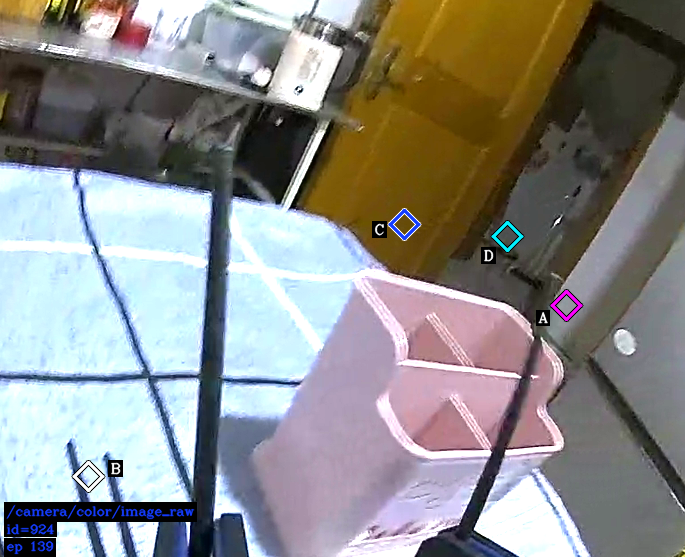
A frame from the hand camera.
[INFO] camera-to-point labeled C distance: 6.5 feet
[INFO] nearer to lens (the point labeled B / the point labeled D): The point labeled B
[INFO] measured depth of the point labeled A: 9.9 feet
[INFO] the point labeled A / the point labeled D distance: 3.0 feet
